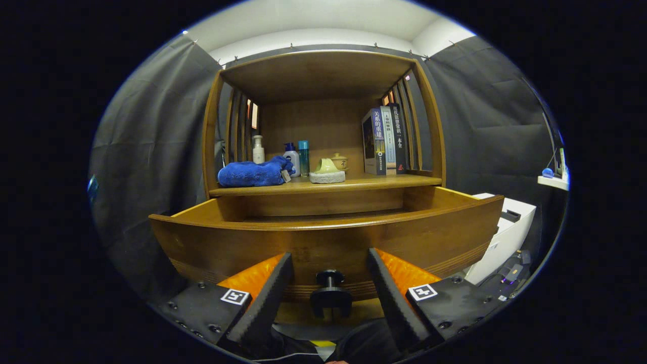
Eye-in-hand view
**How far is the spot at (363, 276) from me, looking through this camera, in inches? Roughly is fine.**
6in

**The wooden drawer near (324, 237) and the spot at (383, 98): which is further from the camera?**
the spot at (383, 98)

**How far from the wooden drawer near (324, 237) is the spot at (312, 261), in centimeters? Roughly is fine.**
3cm

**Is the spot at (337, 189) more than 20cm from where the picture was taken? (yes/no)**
yes

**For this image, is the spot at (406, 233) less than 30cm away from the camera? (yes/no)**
yes

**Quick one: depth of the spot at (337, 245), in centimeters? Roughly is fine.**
14cm

